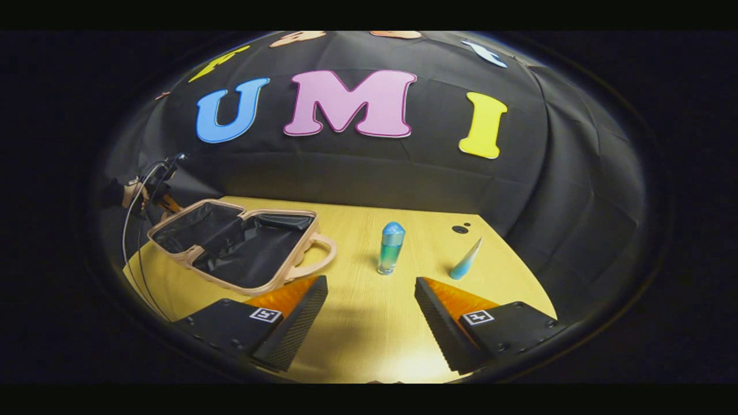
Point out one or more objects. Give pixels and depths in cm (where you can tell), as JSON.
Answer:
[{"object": "rounded blue cap", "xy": [393, 232], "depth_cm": 30.1}, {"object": "slim blue cone-shaped container", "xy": [466, 260], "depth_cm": 32.1}, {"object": "yellow wooden table", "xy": [357, 329], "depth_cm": 23.6}, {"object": "suitcase", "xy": [230, 245], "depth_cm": 35.4}, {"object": "cable", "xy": [125, 237]}]

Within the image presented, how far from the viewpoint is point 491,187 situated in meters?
0.585

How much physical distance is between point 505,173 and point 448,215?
307 millimetres

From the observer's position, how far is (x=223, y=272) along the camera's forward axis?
11.00 inches

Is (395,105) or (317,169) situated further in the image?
(317,169)

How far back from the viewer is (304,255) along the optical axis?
0.382 meters

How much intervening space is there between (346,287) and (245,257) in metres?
0.251

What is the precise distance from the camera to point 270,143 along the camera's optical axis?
0.489m

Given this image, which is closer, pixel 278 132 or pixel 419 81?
pixel 419 81

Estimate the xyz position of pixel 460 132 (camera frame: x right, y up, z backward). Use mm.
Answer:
(288, 287, -478)

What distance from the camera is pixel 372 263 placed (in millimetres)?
394

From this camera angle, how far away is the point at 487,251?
1.464 feet

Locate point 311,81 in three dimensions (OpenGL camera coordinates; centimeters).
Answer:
(-17.3, 44.0, -39.1)

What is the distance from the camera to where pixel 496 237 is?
1.696 feet

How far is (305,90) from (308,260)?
537 mm

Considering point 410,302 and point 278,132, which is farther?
point 278,132

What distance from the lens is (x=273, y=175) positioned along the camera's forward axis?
562 millimetres

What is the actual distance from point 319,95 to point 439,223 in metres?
0.594
